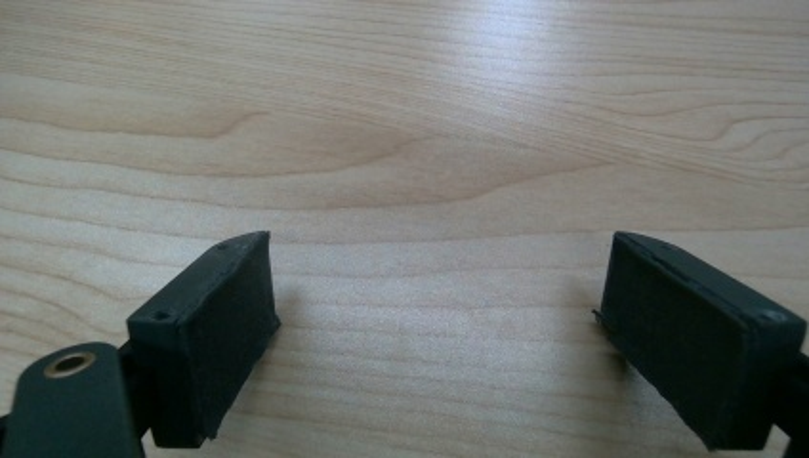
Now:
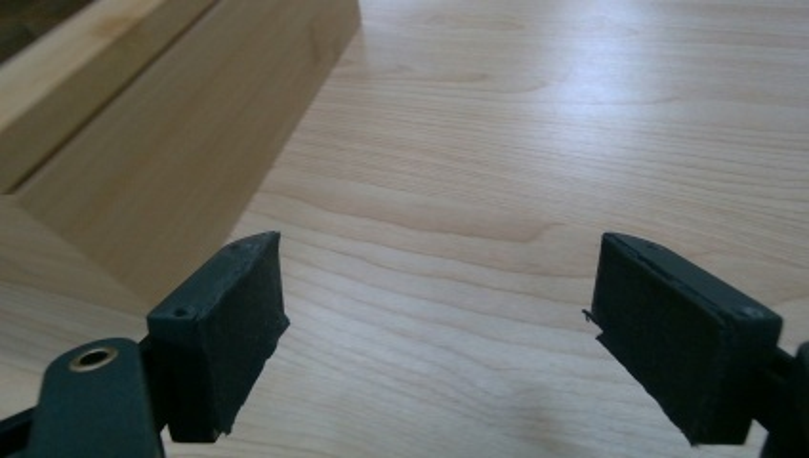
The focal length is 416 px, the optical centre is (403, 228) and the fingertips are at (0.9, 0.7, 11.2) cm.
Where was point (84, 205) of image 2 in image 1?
out of view
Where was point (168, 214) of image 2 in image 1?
out of view
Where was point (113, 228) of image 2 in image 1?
out of view
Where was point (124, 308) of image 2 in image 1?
out of view
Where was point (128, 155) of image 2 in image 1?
out of view
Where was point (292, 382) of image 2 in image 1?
out of view
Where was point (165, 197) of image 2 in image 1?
out of view
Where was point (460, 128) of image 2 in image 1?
[176, 4]
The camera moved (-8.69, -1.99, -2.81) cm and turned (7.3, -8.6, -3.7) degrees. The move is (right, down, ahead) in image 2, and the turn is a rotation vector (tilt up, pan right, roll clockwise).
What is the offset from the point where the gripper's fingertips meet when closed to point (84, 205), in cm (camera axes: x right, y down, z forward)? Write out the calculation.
Same point in image 1: out of view, so can't triangulate
Estimated depth ≈ 12.1 cm
Right of the camera = (x − centre x) × depth / focal length = (84 − 403) × 12.1 / 416 = -9.3 cm
Down from the camera = (y − centre y) × depth / focal length = (205 − 228) × 12.1 / 416 = -0.7 cm
From the fingertips = (right, down, depth) − fingertips = (-9.3, -0.7, 12.1) − (0.9, 0.7, 11.2) = (-10.2, -1.4, 0.9) cm
Is that point where the fingertips would close? no
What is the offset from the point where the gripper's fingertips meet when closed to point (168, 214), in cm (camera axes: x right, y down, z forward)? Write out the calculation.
Same point in image 1: out of view, so can't triangulate
Estimated depth ≈ 15.1 cm
Right of the camera = (x − centre x) × depth / focal length = (168 − 403) × 15.1 / 416 = -8.5 cm
Down from the camera = (y − centre y) × depth / focal length = (214 − 228) × 15.1 / 416 = -0.5 cm
From the fingertips = (right, down, depth) − fingertips = (-8.5, -0.5, 15.1) − (0.9, 0.7, 11.2) = (-9.4, -1.2, 3.9) cm
Is that point where the fingertips would close? no
